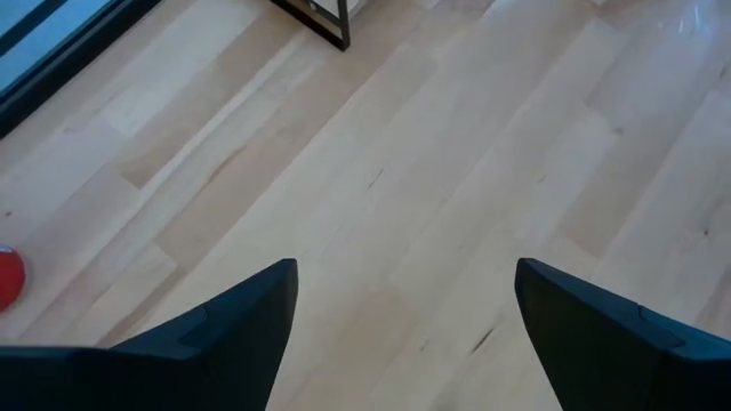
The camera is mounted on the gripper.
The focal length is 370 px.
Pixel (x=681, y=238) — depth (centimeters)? approx. 34.0 cm
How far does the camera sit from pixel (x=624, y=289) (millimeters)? approx. 328 mm
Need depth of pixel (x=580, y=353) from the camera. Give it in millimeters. approx. 76 mm
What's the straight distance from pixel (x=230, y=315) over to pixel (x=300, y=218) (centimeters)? approx. 27.7 cm
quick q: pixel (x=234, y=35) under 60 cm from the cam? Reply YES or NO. YES
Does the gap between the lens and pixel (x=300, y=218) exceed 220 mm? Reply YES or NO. YES
